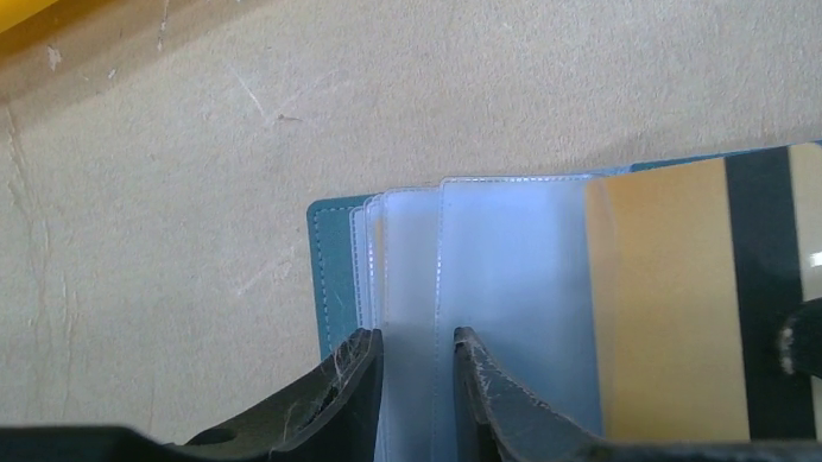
(1) What's the forward offset of the teal card holder located at (333, 261) from the fingertips along the tool axis?
a. 2.5 cm
b. 3.7 cm
Solution: a
(2) Say whether the arm needs to shift left or right to align with the teal card holder located at (333, 261).
a. left
b. right
Solution: a
